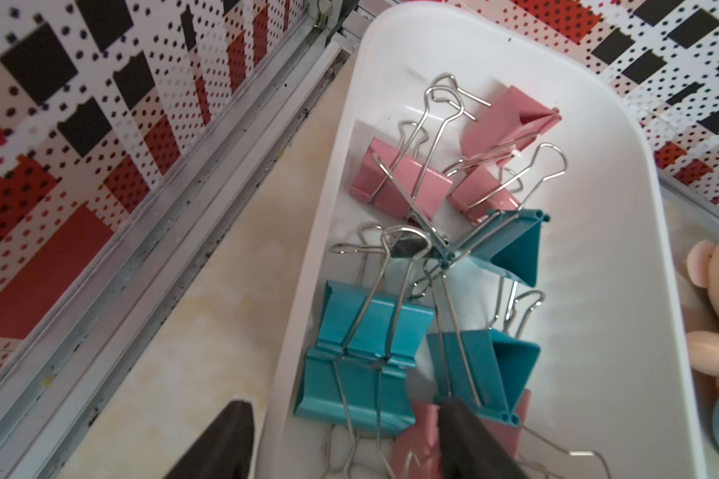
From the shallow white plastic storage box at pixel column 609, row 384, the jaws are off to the left as seen in the photo.
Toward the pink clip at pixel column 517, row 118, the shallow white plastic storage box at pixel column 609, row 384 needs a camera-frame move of 27 millimetres to the left, 129 millimetres up and 32 millimetres forward.
